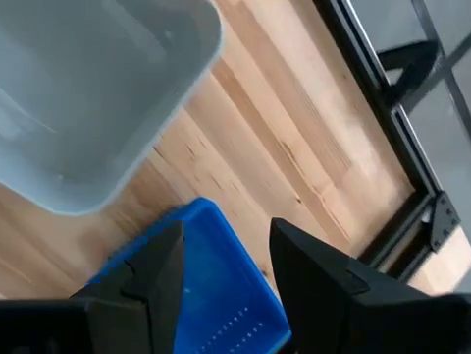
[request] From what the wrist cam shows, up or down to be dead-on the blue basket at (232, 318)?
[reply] down
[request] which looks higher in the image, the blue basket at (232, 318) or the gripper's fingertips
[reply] the gripper's fingertips
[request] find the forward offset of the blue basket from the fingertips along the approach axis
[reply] 16.9 cm
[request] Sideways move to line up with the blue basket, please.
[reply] 2.6 cm to the right
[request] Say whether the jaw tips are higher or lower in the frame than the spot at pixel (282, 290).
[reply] higher
